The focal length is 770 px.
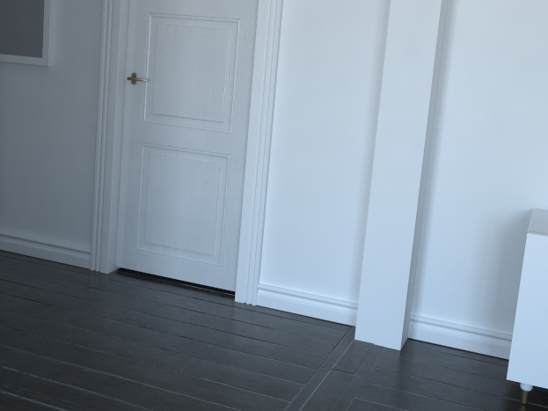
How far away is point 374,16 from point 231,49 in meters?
0.79

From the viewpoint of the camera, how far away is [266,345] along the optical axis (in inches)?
143

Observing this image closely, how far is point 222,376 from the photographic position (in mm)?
3271

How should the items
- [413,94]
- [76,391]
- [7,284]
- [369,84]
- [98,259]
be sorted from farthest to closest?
1. [98,259]
2. [7,284]
3. [369,84]
4. [413,94]
5. [76,391]

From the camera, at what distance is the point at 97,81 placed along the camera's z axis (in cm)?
429

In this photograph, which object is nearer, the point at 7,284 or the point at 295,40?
the point at 295,40

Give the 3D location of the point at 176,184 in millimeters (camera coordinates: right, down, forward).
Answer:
(-543, -118, 4284)

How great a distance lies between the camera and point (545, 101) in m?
3.51

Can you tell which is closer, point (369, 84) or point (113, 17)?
point (369, 84)

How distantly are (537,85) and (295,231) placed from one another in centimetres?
137

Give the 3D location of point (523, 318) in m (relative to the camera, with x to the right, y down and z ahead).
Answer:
(0.99, 0.44, 3.15)

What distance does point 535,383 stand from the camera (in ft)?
10.4

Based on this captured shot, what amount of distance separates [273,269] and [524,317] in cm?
139

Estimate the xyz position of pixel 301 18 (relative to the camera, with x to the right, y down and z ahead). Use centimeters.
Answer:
(14, -93, 383)

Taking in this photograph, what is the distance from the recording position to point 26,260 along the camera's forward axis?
4.56 m

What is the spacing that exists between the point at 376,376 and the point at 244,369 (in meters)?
0.57

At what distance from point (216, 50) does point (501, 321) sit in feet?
6.46

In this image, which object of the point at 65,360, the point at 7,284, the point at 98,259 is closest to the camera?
the point at 65,360

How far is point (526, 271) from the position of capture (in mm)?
3115

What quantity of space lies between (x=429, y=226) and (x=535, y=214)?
13.7ft

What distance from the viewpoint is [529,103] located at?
3531mm

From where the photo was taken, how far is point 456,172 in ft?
12.1

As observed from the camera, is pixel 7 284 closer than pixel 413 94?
No
